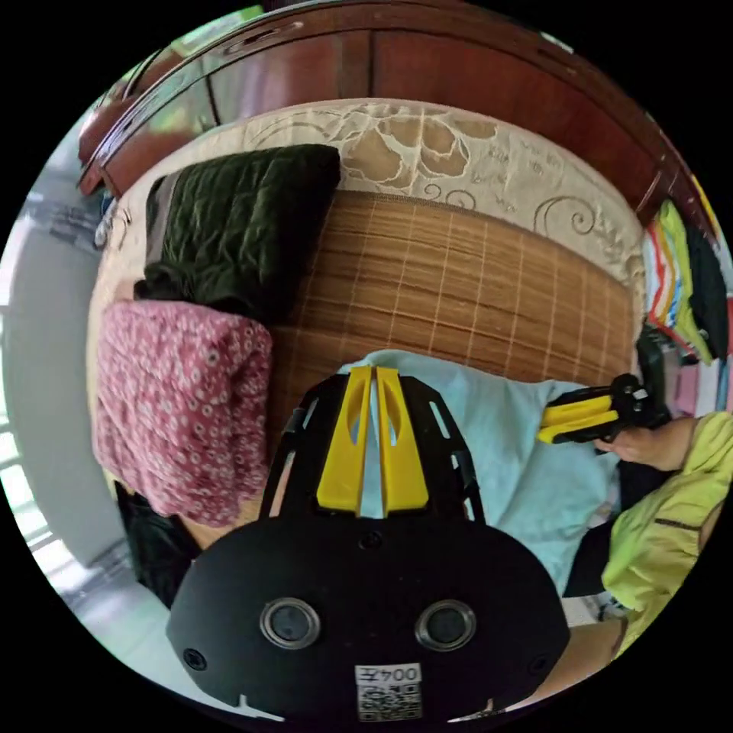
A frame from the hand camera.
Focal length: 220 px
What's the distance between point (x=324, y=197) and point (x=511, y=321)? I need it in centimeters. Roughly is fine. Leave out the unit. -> 36
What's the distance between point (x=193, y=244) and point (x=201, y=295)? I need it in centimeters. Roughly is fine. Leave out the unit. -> 10
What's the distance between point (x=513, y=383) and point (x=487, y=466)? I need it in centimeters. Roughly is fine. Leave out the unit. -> 14
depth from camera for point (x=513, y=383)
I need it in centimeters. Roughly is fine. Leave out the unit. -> 28
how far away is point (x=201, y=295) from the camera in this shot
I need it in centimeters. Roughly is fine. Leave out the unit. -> 25
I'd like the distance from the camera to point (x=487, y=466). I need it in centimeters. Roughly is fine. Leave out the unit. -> 29
